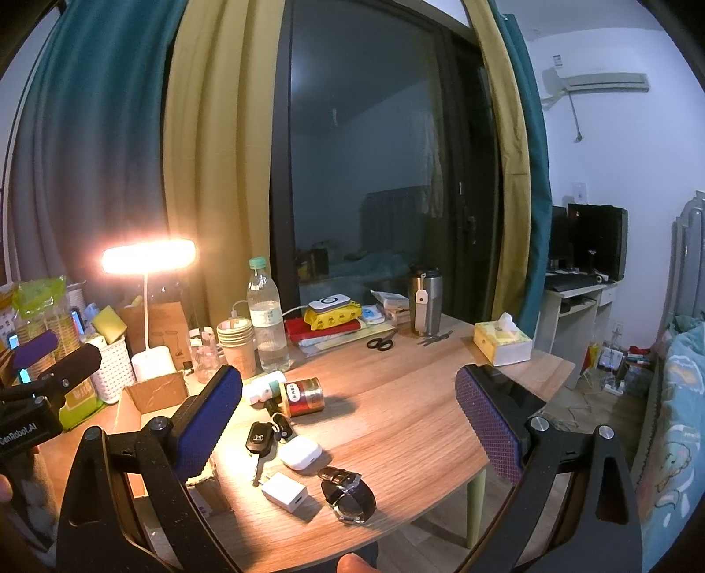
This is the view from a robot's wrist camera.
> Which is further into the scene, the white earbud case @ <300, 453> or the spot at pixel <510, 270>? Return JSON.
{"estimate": "spot at pixel <510, 270>"}
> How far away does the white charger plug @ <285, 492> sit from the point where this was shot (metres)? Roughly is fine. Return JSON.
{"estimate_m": 0.23}
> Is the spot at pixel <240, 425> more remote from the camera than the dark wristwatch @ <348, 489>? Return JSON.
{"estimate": true}
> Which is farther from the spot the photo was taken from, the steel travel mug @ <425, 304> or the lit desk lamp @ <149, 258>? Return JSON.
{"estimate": "steel travel mug"}
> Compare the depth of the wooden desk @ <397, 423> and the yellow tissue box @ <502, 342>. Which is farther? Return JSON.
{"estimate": "yellow tissue box"}
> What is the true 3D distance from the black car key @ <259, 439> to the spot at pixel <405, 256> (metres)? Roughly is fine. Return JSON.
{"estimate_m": 0.91}
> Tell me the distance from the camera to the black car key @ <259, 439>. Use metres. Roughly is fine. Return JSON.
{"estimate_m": 0.32}
